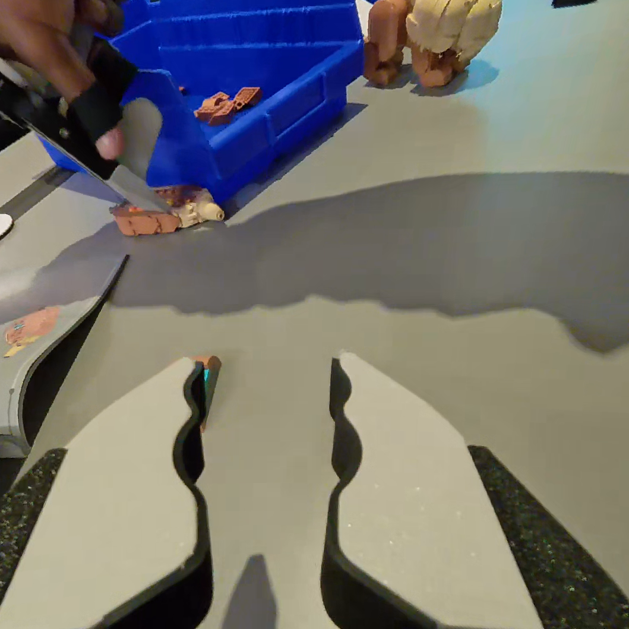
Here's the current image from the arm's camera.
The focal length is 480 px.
what is the distance from camera to the surface at (233, 72) minus the distance to the surface at (448, 430)
Answer:
47.9 centimetres
camera distance: the surface at (153, 87) less than the surface at (602, 75)?
Answer:
yep
What's the distance to the surface at (82, 116) from the camera position?
Answer:
29.3 centimetres
From the camera's point of view, which is nearer: the surface at (322, 304) or the surface at (420, 69)?
Answer:
the surface at (322, 304)
What distance is there between the surface at (448, 430) and the surface at (82, 116)?
Answer:
29.0 centimetres
